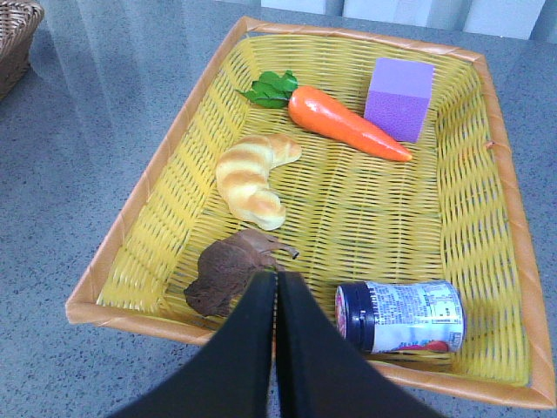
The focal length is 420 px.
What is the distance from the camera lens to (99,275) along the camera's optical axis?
26.8cm

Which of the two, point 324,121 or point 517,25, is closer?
point 324,121

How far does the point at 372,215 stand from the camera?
15.43 inches

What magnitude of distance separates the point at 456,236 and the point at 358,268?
87 millimetres

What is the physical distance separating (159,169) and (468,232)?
9.95 inches

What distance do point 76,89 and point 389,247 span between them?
40.1 cm

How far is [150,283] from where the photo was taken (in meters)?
0.313

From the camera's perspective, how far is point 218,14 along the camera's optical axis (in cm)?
63.8

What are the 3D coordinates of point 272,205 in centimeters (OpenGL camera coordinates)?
(-0.8, -0.5, -36.9)

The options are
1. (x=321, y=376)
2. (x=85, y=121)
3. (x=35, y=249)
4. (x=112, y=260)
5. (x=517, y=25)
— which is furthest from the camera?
(x=517, y=25)

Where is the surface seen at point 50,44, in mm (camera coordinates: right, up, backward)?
(-305, 205, -568)

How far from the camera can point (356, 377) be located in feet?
0.222

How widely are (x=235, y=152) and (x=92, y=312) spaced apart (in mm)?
193

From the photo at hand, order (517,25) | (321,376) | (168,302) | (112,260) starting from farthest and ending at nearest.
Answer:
(517,25)
(168,302)
(112,260)
(321,376)

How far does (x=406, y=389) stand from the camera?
301 mm

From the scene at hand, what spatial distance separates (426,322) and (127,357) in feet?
0.686

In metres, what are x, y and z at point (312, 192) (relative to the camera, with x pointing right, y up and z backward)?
(0.030, 0.008, -0.409)

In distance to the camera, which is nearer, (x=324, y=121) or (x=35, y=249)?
(x=35, y=249)

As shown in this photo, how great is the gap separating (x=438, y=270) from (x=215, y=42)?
42.2 centimetres

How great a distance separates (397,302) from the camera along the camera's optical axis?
287mm

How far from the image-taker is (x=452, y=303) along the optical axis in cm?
28.5

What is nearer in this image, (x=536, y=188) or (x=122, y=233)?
(x=122, y=233)

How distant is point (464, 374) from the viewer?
11.16 inches
